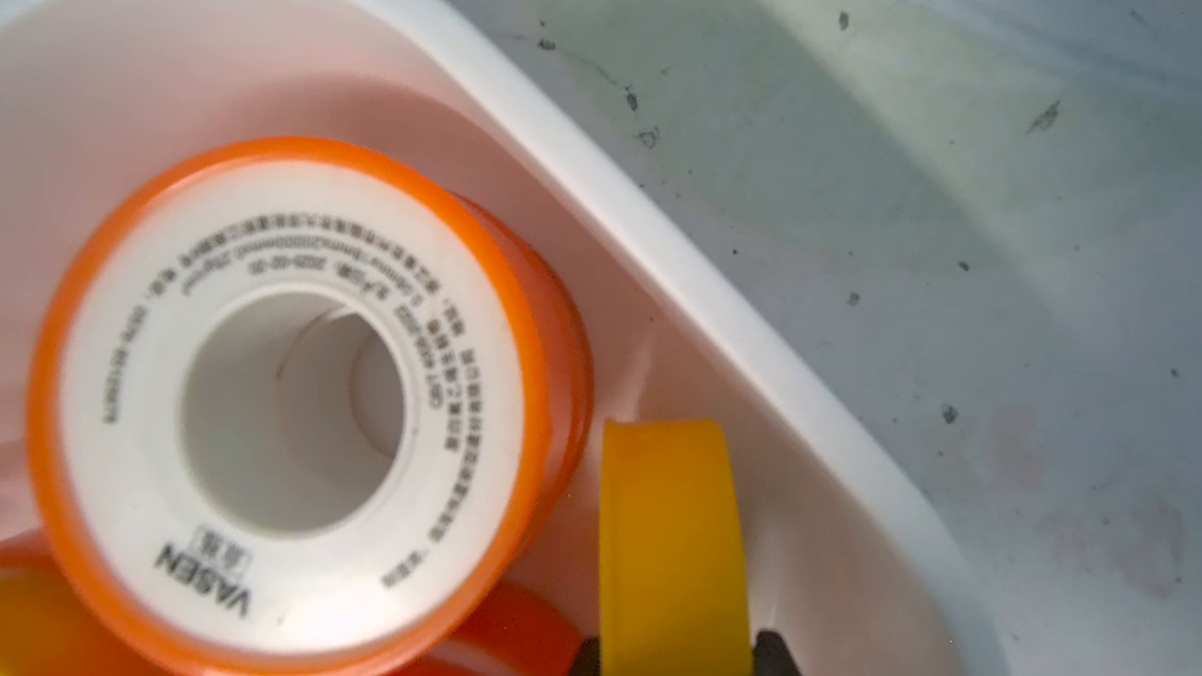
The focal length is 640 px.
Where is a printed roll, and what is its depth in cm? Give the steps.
Position in the image: (331, 544)
Edges: (128, 641), (449, 194)
Span in pixels = √((449 - 128)² + (641 - 194)²) = 550 px
True span ≈ 7.1 cm
Depth = focal length × true span / span in pixels = 640 × 7.1 / 550 = 8.3 cm
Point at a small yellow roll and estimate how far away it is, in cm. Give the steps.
Position in the image: (703, 674)
Edges: (602, 617), (747, 614)
Span in pixels = √((747 - 602)² + (617 - 614)²) = 145 px
True span ≈ 1.8 cm
Depth = focal length × true span / span in pixels = 640 × 1.8 / 145 = 7.9 cm
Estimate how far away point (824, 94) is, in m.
0.14
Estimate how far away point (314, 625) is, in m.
0.09
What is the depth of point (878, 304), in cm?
14.0
